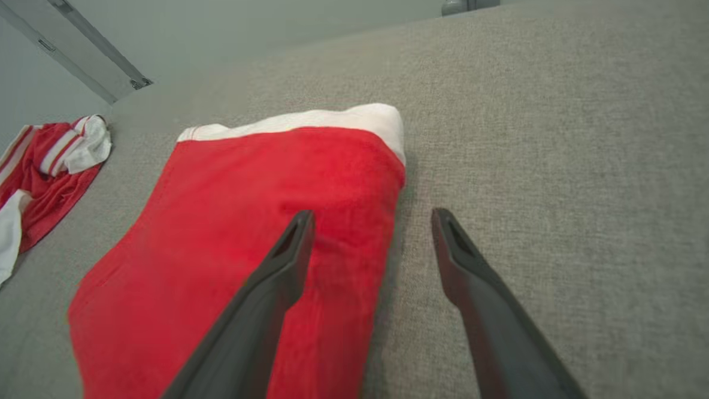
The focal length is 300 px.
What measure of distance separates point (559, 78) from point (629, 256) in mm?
109

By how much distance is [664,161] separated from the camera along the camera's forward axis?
0.118 m

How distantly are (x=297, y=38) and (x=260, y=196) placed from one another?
25.02 inches

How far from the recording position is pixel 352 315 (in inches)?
4.29

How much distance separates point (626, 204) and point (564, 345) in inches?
2.51

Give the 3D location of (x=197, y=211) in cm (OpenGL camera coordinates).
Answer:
(-7.7, -0.6, -14.8)

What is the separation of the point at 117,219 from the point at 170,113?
0.475ft

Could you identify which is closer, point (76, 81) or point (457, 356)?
point (457, 356)

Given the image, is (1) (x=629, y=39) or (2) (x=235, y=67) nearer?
(1) (x=629, y=39)

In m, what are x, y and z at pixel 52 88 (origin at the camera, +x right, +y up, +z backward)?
(-0.782, 0.288, -0.747)

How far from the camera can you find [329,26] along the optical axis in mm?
604

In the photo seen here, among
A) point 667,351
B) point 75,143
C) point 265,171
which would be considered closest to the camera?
point 667,351

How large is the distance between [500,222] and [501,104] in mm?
77

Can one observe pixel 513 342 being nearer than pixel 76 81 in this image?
Yes

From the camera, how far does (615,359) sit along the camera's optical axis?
3.66 inches

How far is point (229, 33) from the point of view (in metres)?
0.691

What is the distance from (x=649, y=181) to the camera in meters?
0.116

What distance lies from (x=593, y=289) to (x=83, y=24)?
118.8 centimetres

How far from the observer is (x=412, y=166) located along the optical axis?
16.3 centimetres

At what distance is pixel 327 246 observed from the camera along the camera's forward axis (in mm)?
114

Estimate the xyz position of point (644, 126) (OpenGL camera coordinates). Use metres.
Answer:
(0.136, 0.034, -0.130)

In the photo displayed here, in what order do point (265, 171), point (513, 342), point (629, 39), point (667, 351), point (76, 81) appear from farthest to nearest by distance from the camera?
point (76, 81)
point (629, 39)
point (265, 171)
point (667, 351)
point (513, 342)

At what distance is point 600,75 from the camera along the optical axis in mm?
155
